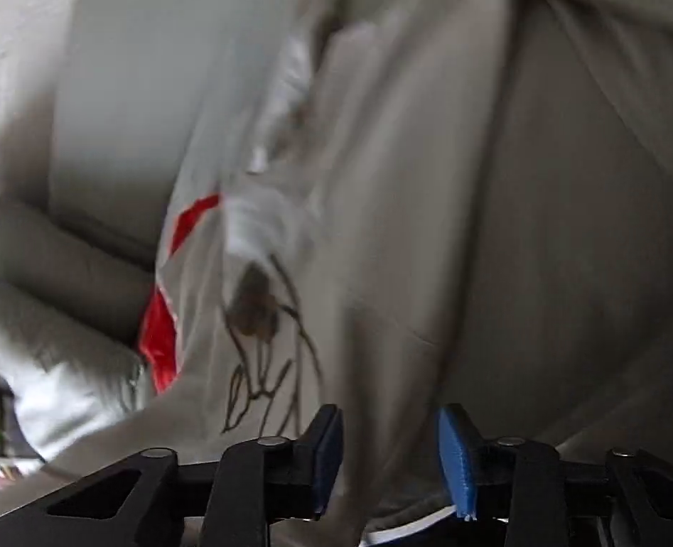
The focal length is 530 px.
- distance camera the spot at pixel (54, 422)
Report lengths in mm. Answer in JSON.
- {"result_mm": 1037}
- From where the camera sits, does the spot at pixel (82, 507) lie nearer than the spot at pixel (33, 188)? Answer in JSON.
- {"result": true}
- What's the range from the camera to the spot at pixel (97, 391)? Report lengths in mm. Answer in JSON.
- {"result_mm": 877}
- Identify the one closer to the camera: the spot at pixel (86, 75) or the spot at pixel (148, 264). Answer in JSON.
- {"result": "spot at pixel (86, 75)"}
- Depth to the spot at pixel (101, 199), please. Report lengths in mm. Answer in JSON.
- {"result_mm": 856}
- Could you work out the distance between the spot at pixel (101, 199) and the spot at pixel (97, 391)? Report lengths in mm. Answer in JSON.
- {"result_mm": 342}
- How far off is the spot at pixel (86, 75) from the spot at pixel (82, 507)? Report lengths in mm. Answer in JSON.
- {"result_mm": 727}
